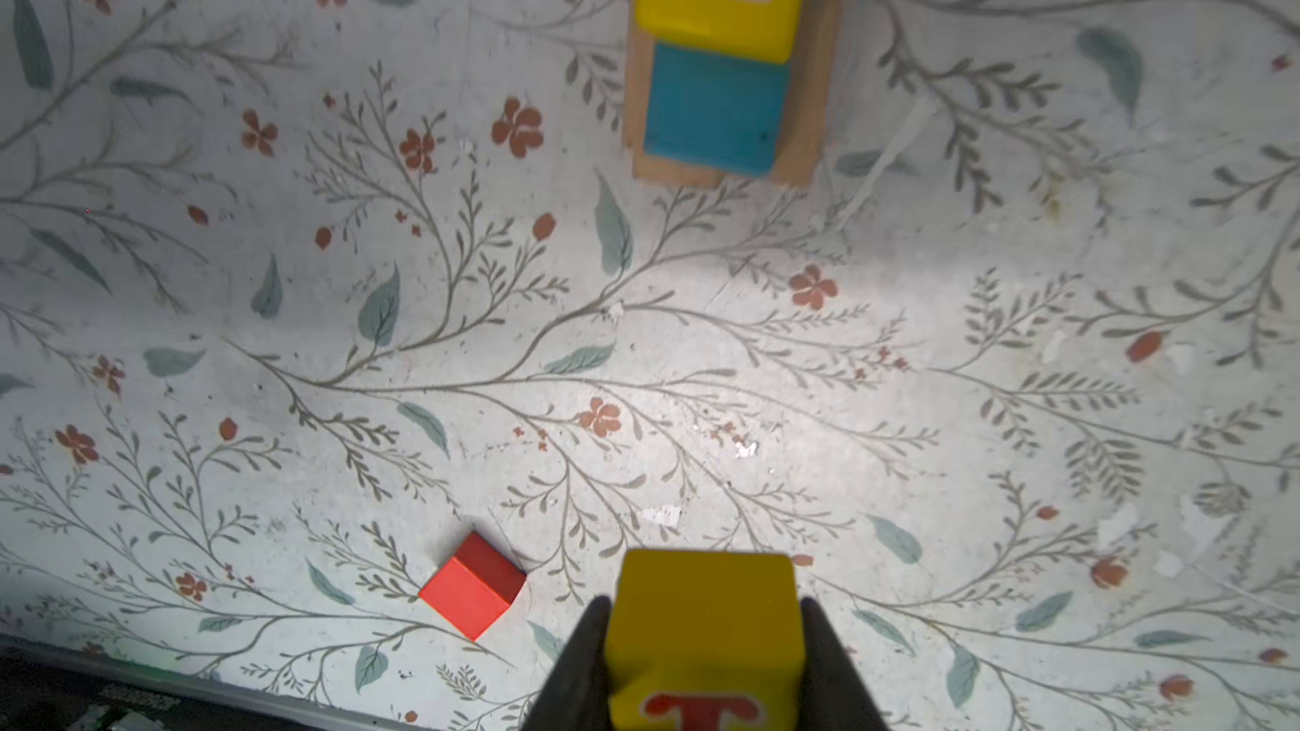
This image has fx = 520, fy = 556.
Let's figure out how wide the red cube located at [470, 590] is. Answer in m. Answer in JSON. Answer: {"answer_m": 0.029}
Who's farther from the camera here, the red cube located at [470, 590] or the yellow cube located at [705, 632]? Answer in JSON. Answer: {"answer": "red cube"}
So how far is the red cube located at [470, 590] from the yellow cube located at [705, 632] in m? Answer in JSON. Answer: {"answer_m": 0.168}
